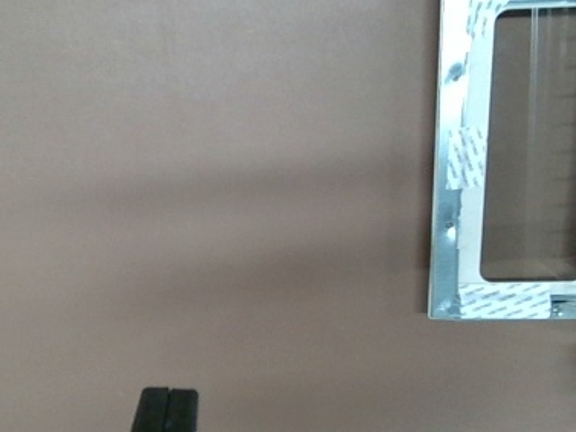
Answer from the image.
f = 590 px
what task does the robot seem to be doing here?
it may be getting ready to work with the taped metal frame, but nothing is being gripped in view so the task isn't clear.
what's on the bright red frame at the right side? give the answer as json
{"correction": "the frame is silvery and white, not red", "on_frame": "pieces of white tape with printed markings"}
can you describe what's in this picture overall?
a plain brownish surface fills most of the view, with some soft shadows across it. at the right edge there's part of a silvery metal frame around a see-through pane, with patches of printed tape on it. a dark gripper tip pokes in at the bottom left.
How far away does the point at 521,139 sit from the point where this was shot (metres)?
0.538 metres.
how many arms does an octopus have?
an octopus has eight arms.
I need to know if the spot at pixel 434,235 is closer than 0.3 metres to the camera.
Nope.
